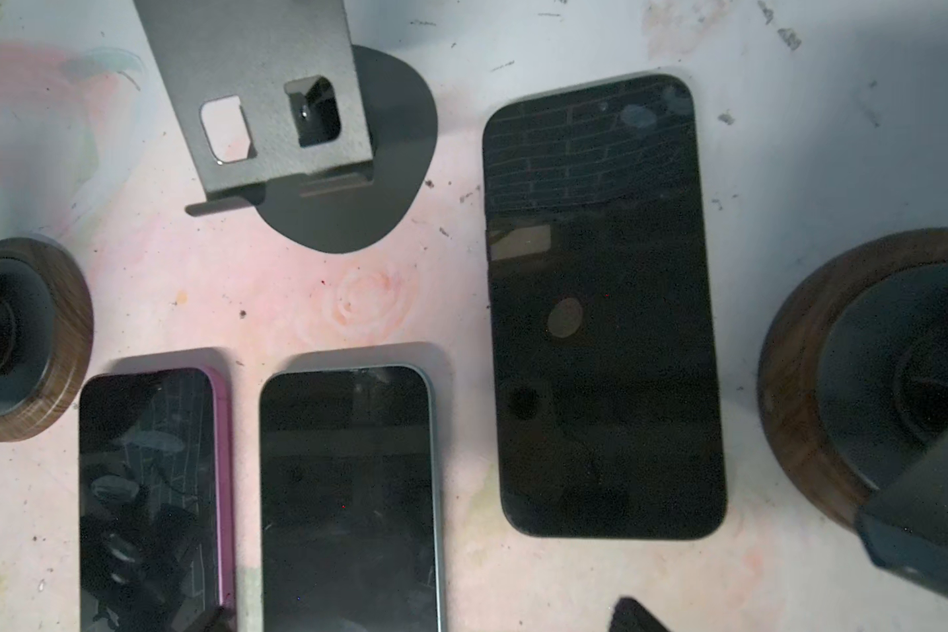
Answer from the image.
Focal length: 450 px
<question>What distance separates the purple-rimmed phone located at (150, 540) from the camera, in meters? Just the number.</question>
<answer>0.187</answer>
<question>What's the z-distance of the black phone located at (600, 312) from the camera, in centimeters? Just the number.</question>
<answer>15.6</answer>
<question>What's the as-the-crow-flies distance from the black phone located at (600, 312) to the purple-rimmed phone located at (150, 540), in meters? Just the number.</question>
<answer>0.198</answer>
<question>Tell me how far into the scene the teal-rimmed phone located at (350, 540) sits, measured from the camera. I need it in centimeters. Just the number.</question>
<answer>16.9</answer>
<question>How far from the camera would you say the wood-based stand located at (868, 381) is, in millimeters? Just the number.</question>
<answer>135</answer>
